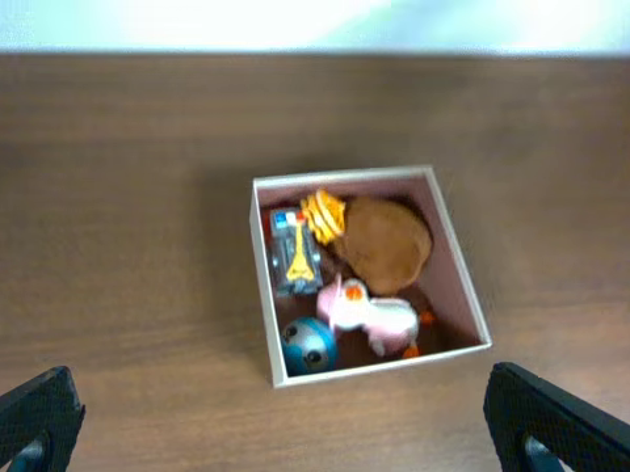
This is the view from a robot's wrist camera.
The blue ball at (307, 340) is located 30.4cm from the end effector's fingertips.
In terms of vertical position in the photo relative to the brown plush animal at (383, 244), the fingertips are further down.
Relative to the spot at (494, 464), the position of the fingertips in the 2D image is higher.
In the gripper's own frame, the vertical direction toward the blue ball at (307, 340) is down.
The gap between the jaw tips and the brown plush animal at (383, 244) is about 34.4cm.
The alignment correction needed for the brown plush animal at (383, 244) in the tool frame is 9.6cm to the right and 12.1cm down.
